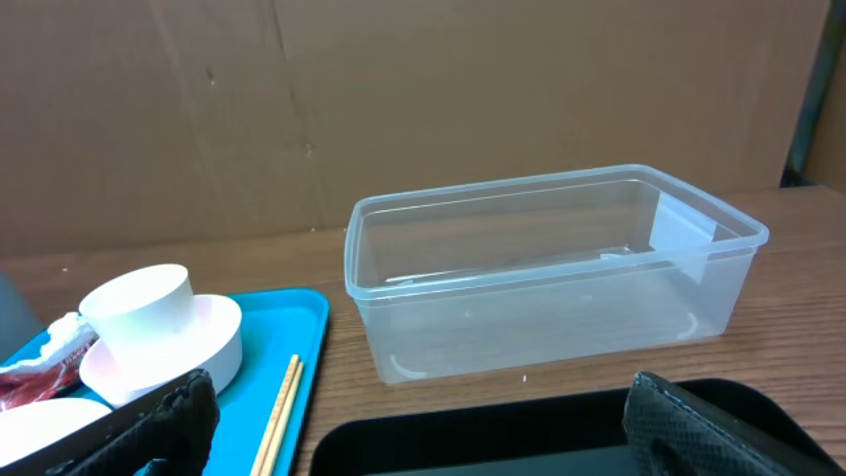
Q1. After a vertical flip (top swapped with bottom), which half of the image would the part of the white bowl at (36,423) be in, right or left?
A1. left

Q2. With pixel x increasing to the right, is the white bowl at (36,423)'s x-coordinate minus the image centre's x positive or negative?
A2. negative

